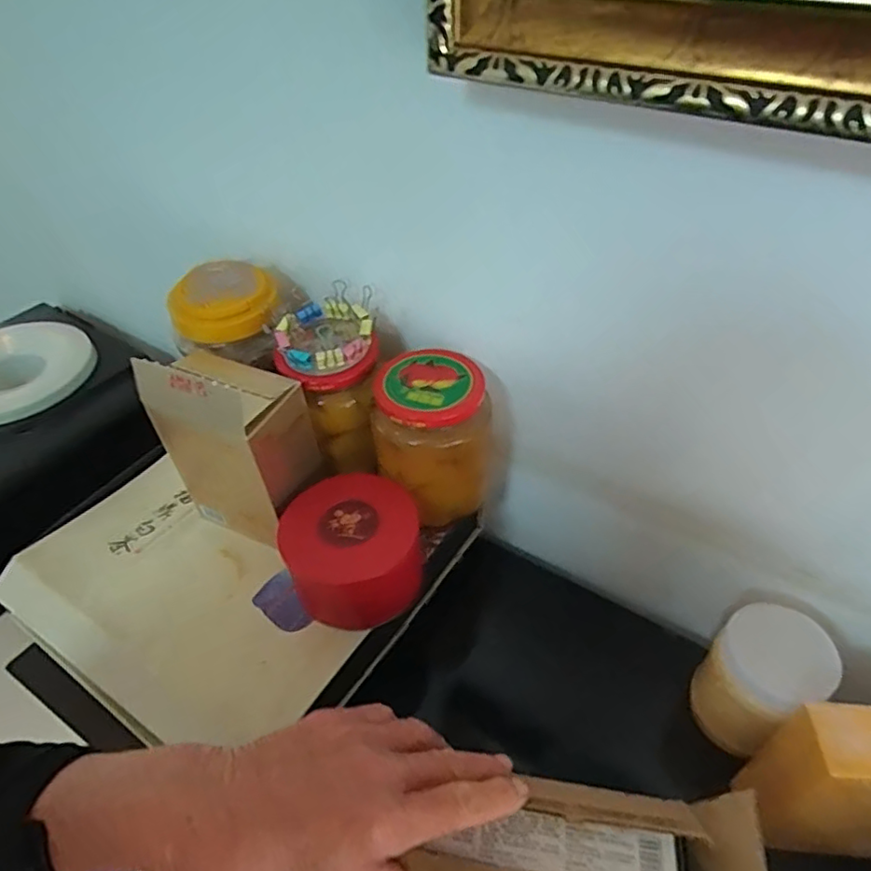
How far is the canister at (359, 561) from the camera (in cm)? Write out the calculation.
Edges: (350, 473), (350, 630)
Real span ~ 12.3 cm
Apparent span = 630 - 473 = 157 px
Focal length ~ 620 px
Distance from the camera = focal length * real span / apparent span = 620 * 12.3 / 157 = 48.6 cm
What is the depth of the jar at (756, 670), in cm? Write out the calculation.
Edges: (698, 727), (828, 633)
Real span ~ 11.1 cm
Apparent span = sqrt((828 - 698)**2 + (727 - 633)**2) = 160 px
Distance from the camera = focal length * real span / apparent span = 620 * 11.1 / 160 = 43.0 cm
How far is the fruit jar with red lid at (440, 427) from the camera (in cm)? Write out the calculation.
Edges: (433, 348), (433, 527)
Real span ~ 14.6 cm
Apparent span = 527 - 348 = 179 px
Distance from the camera = focal length * real span / apparent span = 620 * 14.6 / 179 = 50.6 cm
